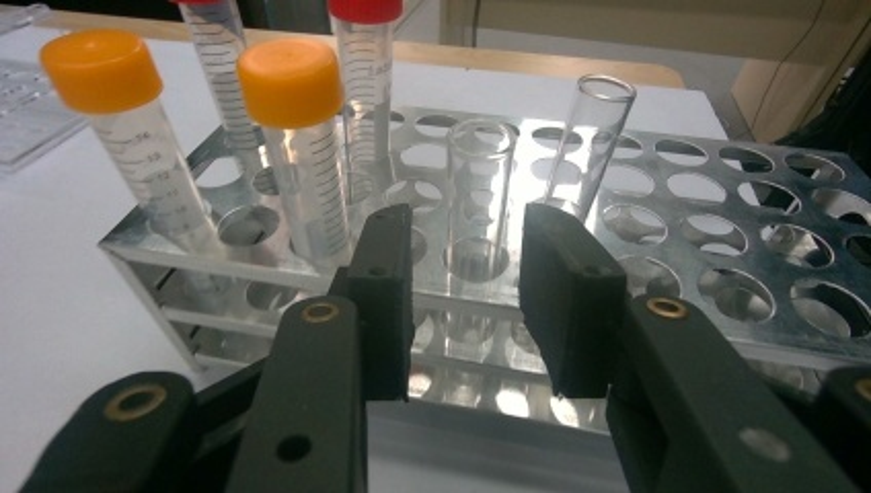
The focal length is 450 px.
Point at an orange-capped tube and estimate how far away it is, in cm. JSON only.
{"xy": [288, 66], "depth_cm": 8.9}
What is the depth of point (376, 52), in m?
0.131
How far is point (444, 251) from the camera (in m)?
0.126
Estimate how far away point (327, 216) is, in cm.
11.8
